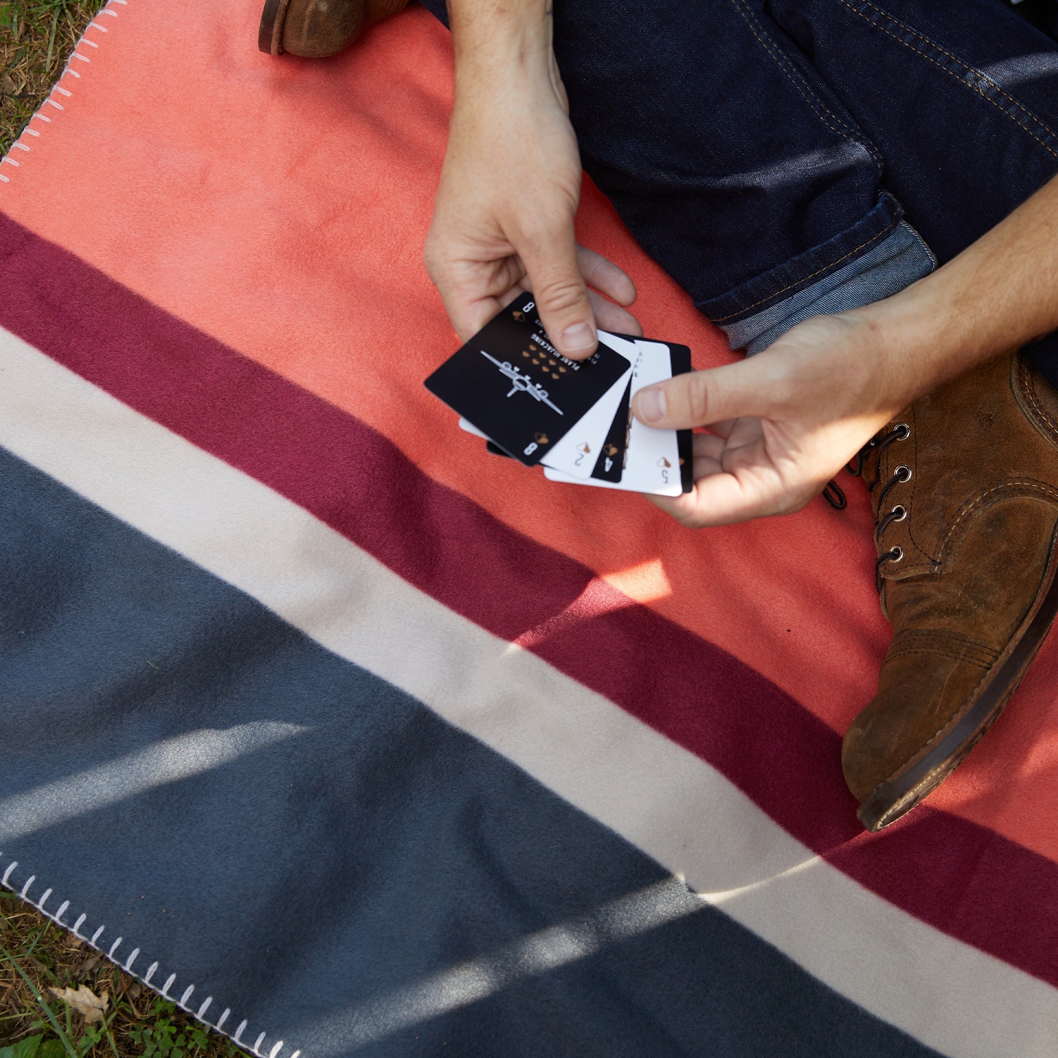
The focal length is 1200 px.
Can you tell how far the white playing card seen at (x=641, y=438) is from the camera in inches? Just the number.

23.6

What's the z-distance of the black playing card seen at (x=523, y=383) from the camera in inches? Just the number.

23.3

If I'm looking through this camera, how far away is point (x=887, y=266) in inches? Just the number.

25.6

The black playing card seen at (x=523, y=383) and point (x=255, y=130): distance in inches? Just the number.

10.3

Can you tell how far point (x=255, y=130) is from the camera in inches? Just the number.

28.2

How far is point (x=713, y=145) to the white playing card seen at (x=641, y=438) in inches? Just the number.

7.0

